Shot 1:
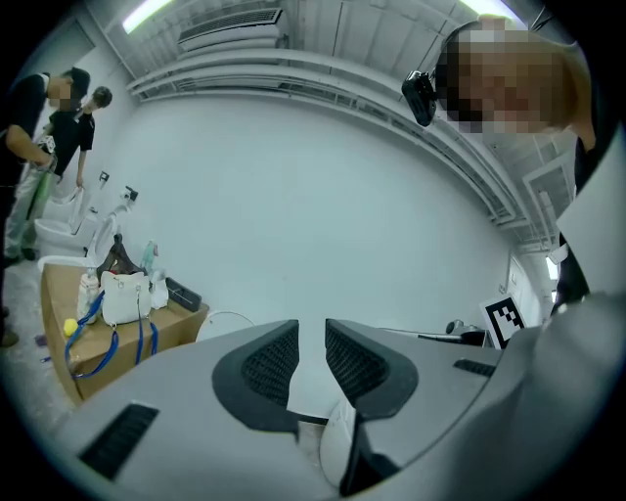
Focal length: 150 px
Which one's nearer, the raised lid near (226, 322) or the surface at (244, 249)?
the raised lid near (226, 322)
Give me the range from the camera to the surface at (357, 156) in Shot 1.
111.7 centimeters
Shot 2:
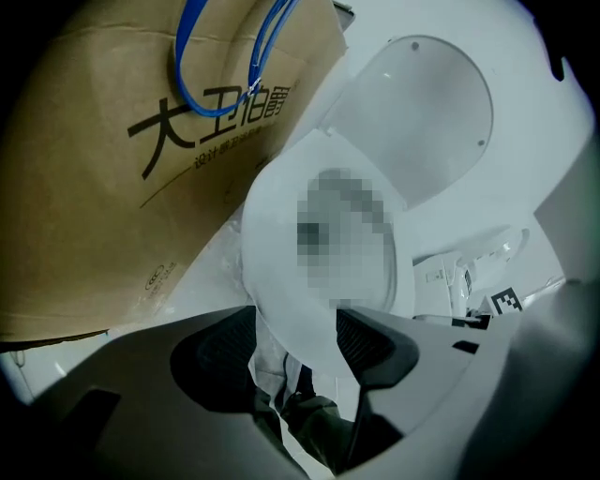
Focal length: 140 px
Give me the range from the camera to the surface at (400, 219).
33.7 centimeters
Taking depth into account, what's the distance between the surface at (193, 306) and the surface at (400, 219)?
70.0 centimeters
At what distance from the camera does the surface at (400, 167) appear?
30.7 centimeters
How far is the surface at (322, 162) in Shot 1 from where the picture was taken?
108.1 centimeters
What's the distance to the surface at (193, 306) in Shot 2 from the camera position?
39.4 centimeters
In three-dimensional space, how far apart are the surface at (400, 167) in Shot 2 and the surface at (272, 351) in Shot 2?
69.3 centimeters
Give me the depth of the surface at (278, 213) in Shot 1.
99.1 centimeters
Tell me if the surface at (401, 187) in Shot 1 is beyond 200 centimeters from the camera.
no
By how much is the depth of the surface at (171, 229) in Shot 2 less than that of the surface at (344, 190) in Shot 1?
84.0 centimeters
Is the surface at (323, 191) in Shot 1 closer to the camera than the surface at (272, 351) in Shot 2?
no
